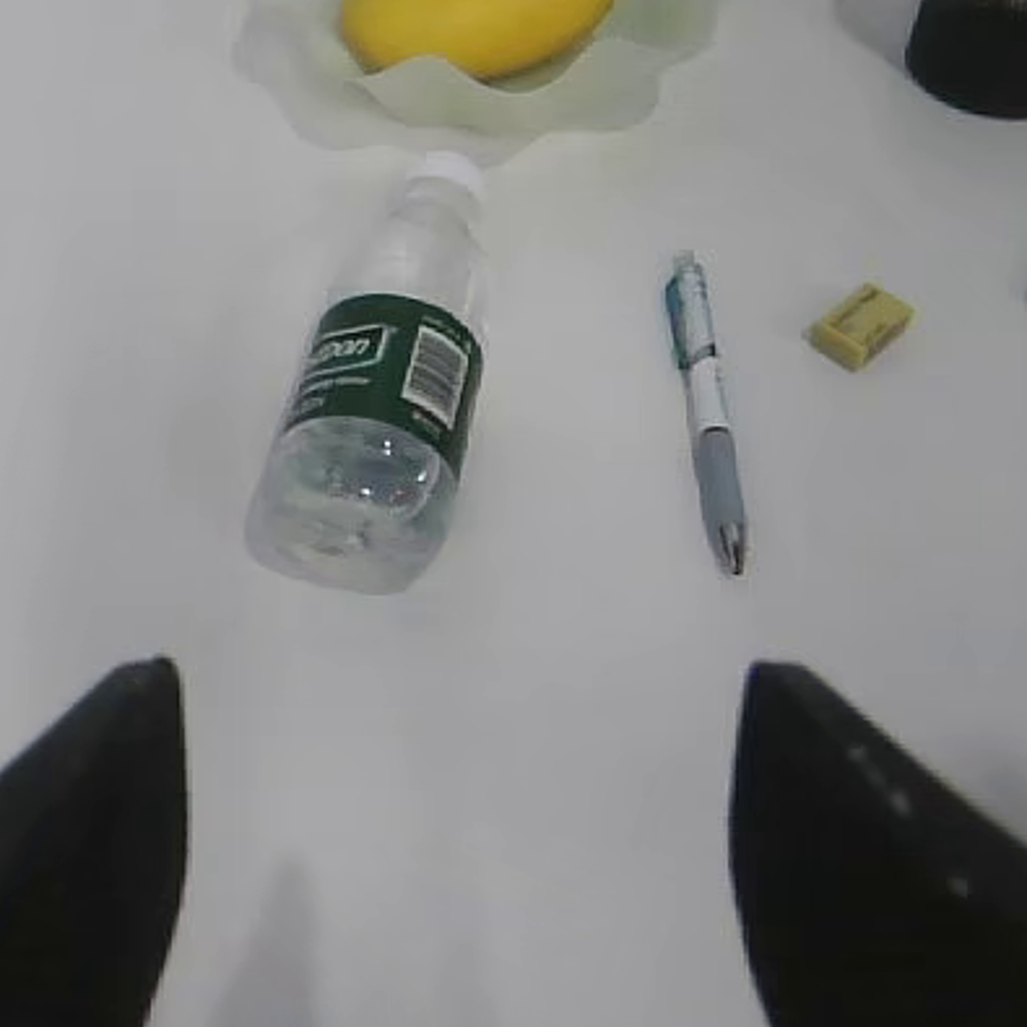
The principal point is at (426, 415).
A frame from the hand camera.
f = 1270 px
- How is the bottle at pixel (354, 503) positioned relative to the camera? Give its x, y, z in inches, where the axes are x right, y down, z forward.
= (-0.8, 1.1, 14.9)
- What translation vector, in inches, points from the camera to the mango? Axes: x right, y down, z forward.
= (1.2, -6.8, 21.2)
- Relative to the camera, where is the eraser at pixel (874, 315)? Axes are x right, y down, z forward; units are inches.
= (6.3, -1.3, 18.1)
